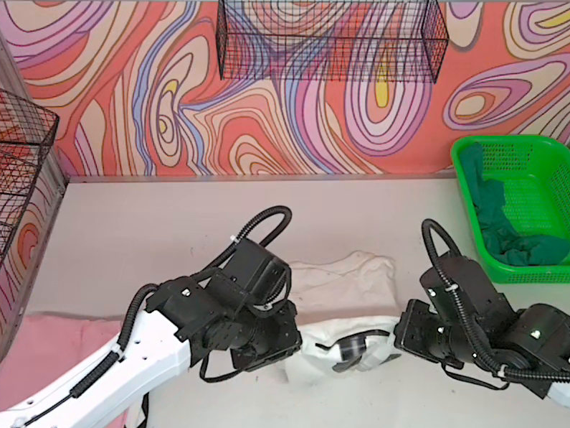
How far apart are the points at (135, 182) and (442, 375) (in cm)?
92.5
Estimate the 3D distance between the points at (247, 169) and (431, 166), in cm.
44.7
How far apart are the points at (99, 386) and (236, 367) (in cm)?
25.9
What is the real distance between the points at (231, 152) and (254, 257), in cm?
68.4
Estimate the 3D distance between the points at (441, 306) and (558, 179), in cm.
75.9
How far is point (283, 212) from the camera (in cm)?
64.4
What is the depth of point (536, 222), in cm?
115.9
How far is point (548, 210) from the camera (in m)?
1.184
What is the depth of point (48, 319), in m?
0.946
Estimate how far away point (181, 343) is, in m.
0.505
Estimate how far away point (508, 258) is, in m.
1.000
